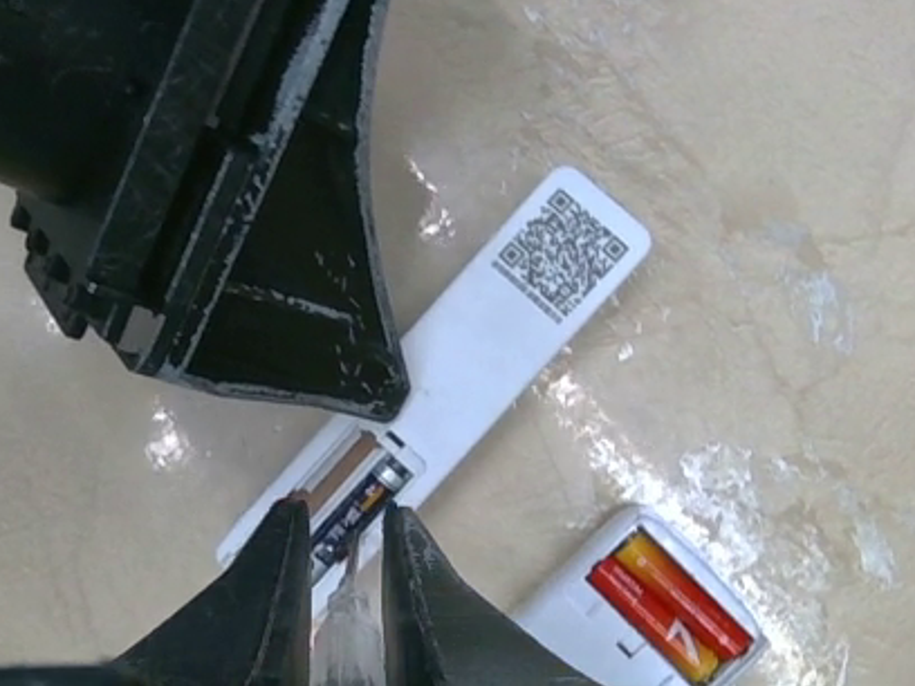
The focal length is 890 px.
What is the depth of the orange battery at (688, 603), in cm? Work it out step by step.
True size: about 4.4 cm
Endpoints: (626, 541), (740, 655)
Apparent size = sqrt((740 - 626)^2 + (655 - 541)^2) = 161 px
Depth = focal length * true size / apparent size = 890 * 4.4 / 161 = 24.3 cm
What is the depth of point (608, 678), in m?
0.243
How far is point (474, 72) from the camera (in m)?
0.264
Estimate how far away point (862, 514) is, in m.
0.252
